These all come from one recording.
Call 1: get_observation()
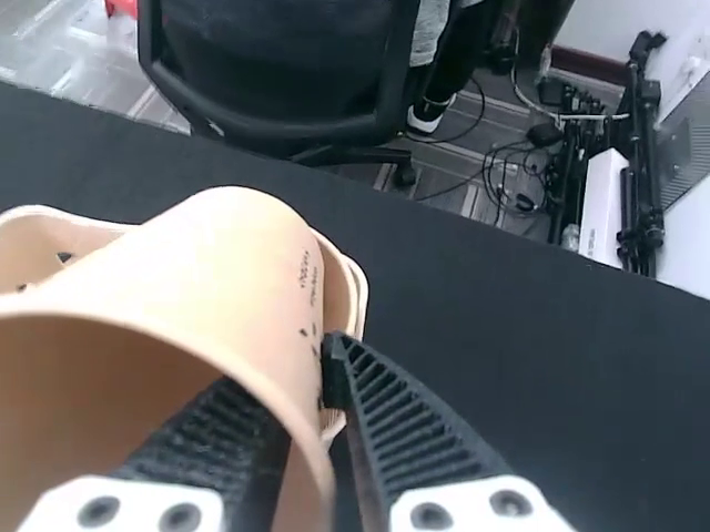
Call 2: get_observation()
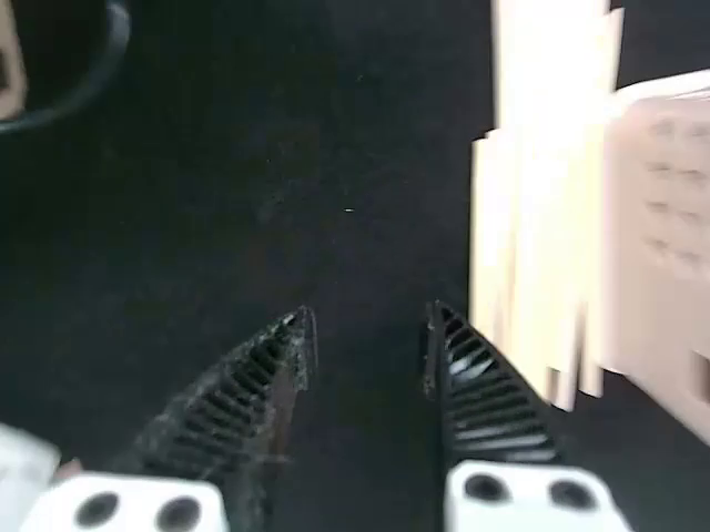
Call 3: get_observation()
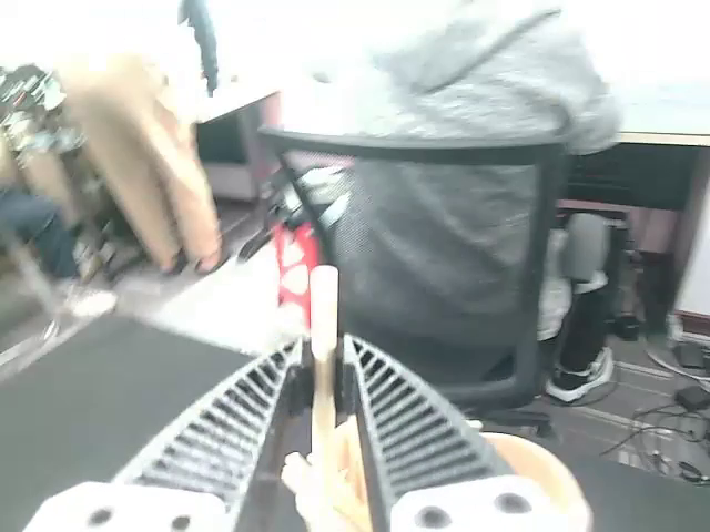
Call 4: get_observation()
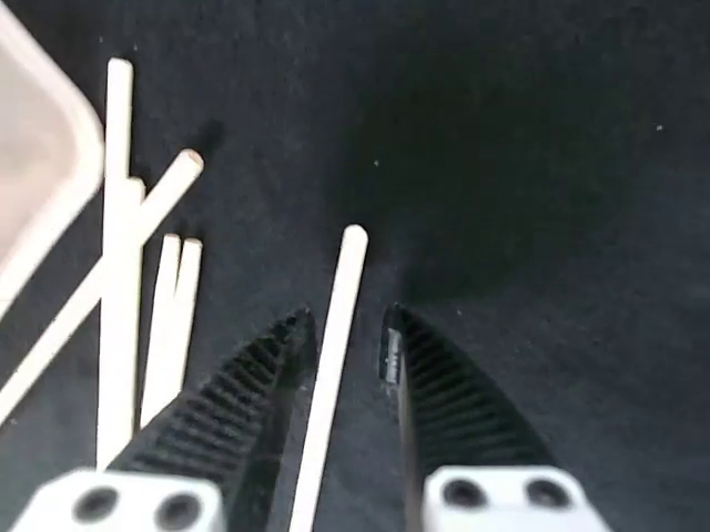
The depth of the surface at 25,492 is 0.212 m.
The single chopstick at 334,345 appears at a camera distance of 0.144 m.
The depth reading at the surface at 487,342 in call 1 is 0.357 m.
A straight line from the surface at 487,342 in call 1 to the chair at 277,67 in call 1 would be 0.558 m long.
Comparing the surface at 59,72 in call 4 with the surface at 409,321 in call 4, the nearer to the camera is the surface at 409,321 in call 4.
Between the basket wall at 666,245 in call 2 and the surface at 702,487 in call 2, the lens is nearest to the basket wall at 666,245 in call 2.
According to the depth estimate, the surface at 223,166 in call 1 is 0.415 m from the camera.
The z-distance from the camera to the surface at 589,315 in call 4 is 0.120 m.
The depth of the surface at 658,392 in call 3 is 1.509 m.
